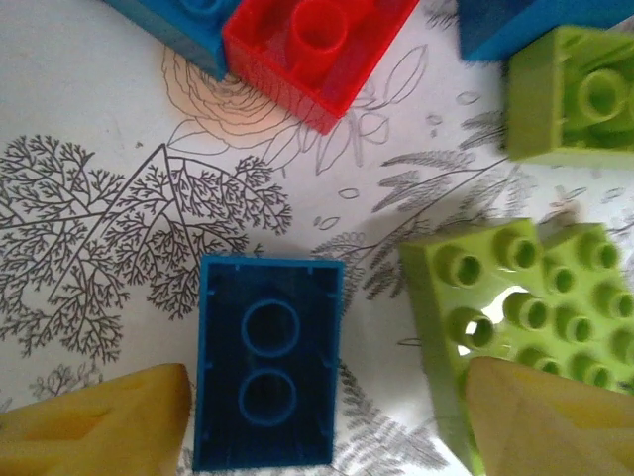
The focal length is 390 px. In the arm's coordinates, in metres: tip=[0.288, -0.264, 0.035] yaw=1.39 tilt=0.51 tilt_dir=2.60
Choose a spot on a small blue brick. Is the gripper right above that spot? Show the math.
Small blue brick: pixel (188, 25)
Spot straight below the gripper: (327, 379)
Error right in the image ≈ -0.030 m
Error up in the image ≈ 0.082 m
Image right, in the arm's axes = (cos(yaw), sin(yaw)) = (cos(1.39), sin(1.39)) = (0.180, 0.984)
Image up, in the arm's axes = (-sin(yaw), cos(yaw)) = (-0.984, 0.180)
Move = error right · image right + error up · image up = -0.030 · (0.180, 0.984) + 0.082 · (-0.984, 0.180) = (-0.086, -0.015) m
Goal = tip + move = (0.288, -0.264) + (-0.086, -0.015) = (0.202, -0.279) m
Distance to move = √((-0.086)² + (-0.015)²) = 0.087 m
Lined up (within 0.02 m)? 0.087 ≥ 0.02, so no
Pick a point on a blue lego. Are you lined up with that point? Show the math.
Blue lego: pixel (271, 402)
Spot straight below the gripper: (327, 379)
Error right in the image ≈ -0.013 m
Error up in the image ≈ -0.004 m
Image right, in the arm's axes = (cos(yaw), sin(yaw)) = (cos(1.39), sin(1.39)) = (0.180, 0.984)
Image up, in the arm's axes = (-sin(yaw), cos(yaw)) = (-0.984, 0.180)
Move = error right · image right + error up · image up = -0.013 · (0.180, 0.984) + (-0.004) · (-0.984, 0.180) = (0.002, -0.014) m
Goal = tip + move = (0.288, -0.264) + (0.002, -0.014) = (0.290, -0.278) m
Distance to move = √(0.002² + (-0.014)²) = 0.014 m
Lined up (within 0.02 m)? 0.014 < 0.02, so yes
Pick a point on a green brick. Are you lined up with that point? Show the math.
Green brick: pixel (571, 79)
Spot straight below the gripper: (327, 379)
Error right in the image ≈ 0.067 m
Error up in the image ≈ 0.076 m
Image right, in the arm's axes = (cos(yaw), sin(yaw)) = (cos(1.39), sin(1.39)) = (0.180, 0.984)
Image up, in the arm's axes = (-sin(yaw), cos(yaw)) = (-0.984, 0.180)
Move = error right · image right + error up · image up = 0.067 · (0.180, 0.984) + 0.076 · (-0.984, 0.180) = (-0.063, 0.080) m
Goal = tip + move = (0.288, -0.264) + (-0.063, 0.080) = (0.225, -0.184) m
Distance to move = √((-0.063)² + 0.080²) = 0.102 m
Lined up (within 0.02 m)? 0.102 ≥ 0.02, so no
